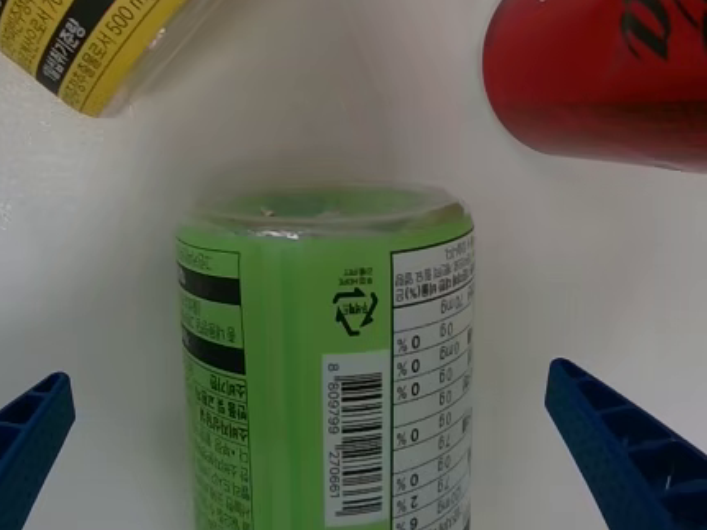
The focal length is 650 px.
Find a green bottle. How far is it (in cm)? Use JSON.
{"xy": [332, 443], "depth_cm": 11.5}
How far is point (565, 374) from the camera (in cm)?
13.5
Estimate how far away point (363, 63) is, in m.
0.17
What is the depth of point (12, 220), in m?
0.16
